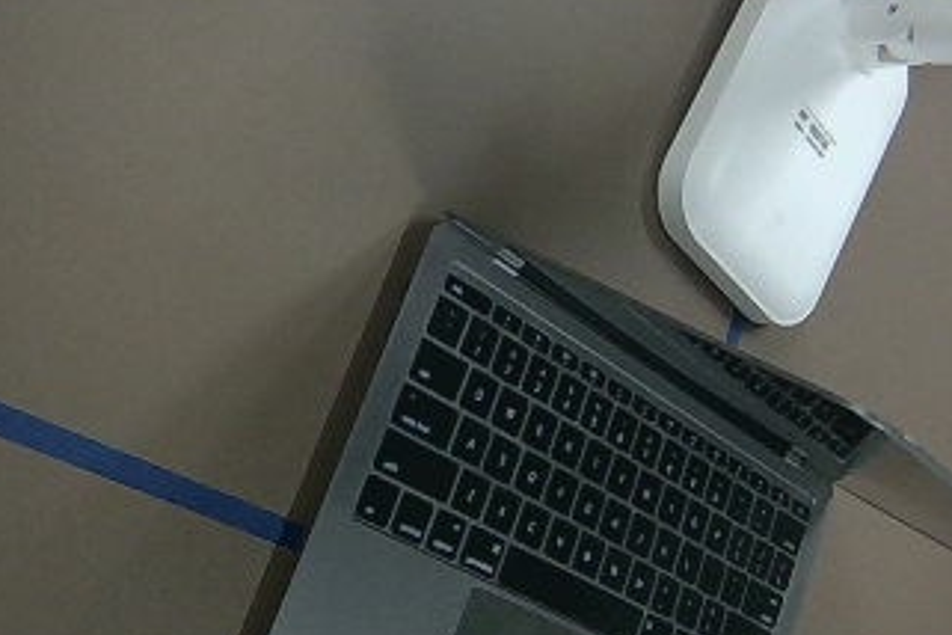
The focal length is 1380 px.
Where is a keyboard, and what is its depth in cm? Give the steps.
Position in the image: (529, 470)
Edge pixels: (544, 605), (642, 396)
Size in pixels = √((642 - 544)² + (605 - 396)²) = 231 px
True size ≈ 10.1 cm
Distance from the camera = focal length · true size / size in pixels = 1380 · 10.1 / 231 = 60.3 cm
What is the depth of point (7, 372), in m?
0.433
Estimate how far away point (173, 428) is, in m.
0.471
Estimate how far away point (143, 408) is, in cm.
46.3
